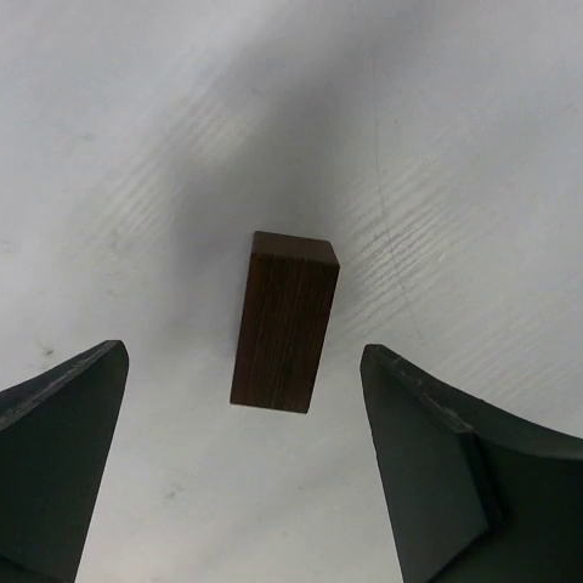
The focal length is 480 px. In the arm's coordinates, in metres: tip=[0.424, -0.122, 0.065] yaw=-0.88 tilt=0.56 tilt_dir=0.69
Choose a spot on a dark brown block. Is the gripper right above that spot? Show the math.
Dark brown block: at (294, 270)
Where the gripper would land: (244, 334)
Error right in the picture ~ 0.016 m
Error up in the picture ~ 0.023 m
Picture right, in the arm's axes = (cos(yaw), sin(yaw)) = (cos(-0.88), sin(-0.88)) = (0.637, -0.771)
Picture up, in the arm's axes = (-sin(yaw), cos(yaw)) = (0.771, 0.637)
Move = error right * picture right + error up * picture up = 0.016 * (0.637, -0.771) + 0.023 * (0.771, 0.637) = (0.028, 0.002) m
New position = tip + move = (0.424, -0.122) + (0.028, 0.002) = (0.452, -0.120) m
Length of the move = sqrt(0.028**2 + 0.002**2) = 0.028 m
Lined up (within 0.02 m)? 0.028 >= 0.02, so no
